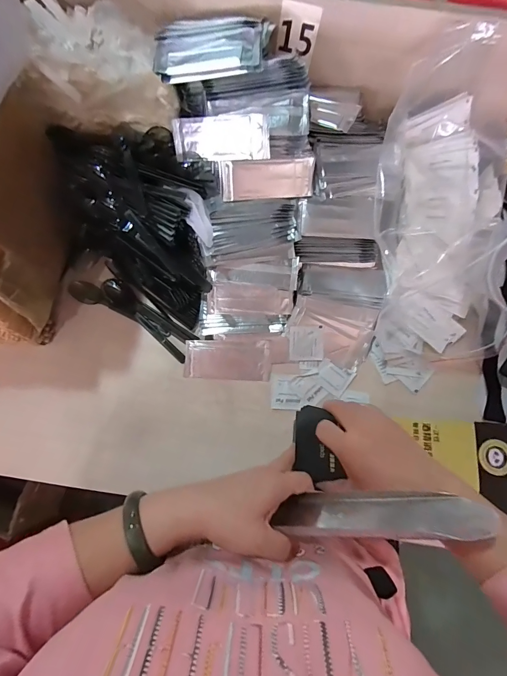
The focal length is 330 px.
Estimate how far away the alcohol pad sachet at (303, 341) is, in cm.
48.2
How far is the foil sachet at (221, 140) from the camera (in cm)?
42.1
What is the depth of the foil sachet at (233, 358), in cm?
48.0
